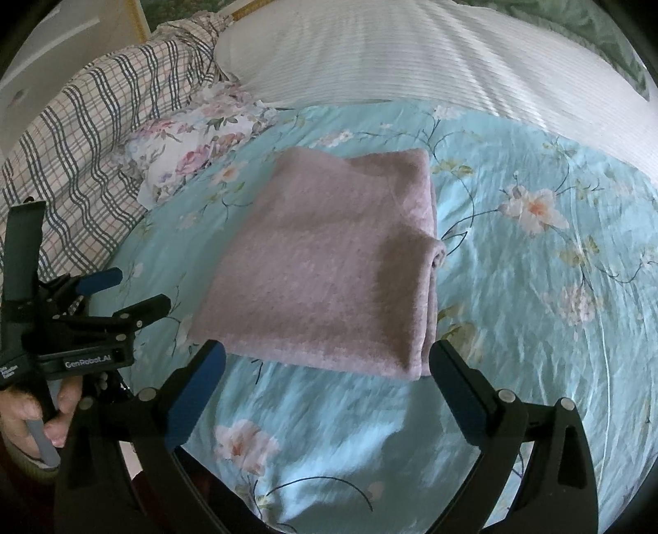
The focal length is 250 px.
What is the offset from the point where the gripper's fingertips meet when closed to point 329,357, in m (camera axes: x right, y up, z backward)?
(0.000, -0.023, -0.044)

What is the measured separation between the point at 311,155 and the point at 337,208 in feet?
0.44

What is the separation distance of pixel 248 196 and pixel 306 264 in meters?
0.24

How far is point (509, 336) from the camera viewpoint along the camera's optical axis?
0.540 ft

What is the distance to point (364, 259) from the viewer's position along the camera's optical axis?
0.697 feet

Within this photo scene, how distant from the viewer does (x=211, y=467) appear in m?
0.16

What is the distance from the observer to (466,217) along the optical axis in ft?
0.90

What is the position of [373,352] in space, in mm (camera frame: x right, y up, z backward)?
(31, -55, -169)

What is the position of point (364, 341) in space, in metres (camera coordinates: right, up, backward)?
(0.026, -0.050, -0.176)

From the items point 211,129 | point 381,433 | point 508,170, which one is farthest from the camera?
point 211,129

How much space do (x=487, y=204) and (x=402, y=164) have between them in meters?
0.13

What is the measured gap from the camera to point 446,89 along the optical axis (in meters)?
0.38

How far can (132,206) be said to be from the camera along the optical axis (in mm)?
461

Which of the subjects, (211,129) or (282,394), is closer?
(282,394)

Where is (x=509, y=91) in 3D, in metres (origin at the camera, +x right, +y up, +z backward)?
(0.358, 0.357, -0.306)

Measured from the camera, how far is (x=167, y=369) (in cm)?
22.0

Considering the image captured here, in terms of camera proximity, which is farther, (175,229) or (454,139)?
(175,229)

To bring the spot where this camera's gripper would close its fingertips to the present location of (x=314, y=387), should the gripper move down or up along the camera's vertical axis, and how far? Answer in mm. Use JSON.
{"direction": "down", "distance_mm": 55}

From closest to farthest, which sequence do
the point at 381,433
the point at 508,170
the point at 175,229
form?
the point at 381,433
the point at 508,170
the point at 175,229

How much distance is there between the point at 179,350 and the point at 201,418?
0.272ft

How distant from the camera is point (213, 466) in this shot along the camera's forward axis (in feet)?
0.52

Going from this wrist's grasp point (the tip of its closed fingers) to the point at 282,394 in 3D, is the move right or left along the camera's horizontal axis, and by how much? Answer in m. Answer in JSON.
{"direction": "left", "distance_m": 0.039}

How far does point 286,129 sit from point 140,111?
40.5 cm

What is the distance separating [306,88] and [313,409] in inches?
25.89

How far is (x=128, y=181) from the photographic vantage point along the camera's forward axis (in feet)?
1.49

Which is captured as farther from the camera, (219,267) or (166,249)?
(166,249)

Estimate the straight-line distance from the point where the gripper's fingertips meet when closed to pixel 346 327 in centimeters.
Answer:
5.9
